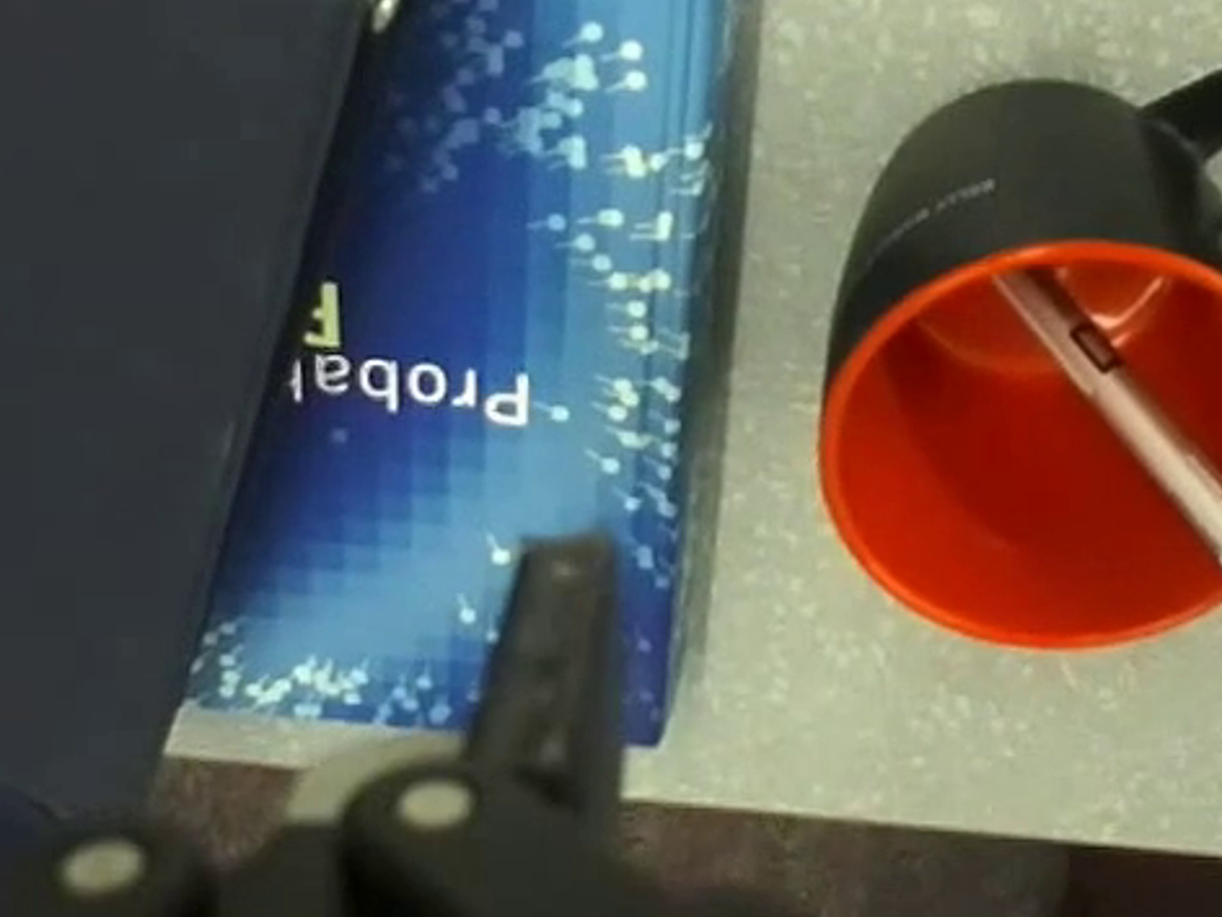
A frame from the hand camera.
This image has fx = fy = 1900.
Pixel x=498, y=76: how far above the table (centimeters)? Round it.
4 cm.

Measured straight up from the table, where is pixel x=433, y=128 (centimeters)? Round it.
4 cm.

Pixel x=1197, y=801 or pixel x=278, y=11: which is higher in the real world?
Pixel x=278, y=11.

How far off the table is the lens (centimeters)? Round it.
36 cm.

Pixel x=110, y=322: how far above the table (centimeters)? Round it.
8 cm.

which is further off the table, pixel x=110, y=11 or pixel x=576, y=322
Pixel x=110, y=11.

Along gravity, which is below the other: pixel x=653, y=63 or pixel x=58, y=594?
Pixel x=653, y=63.

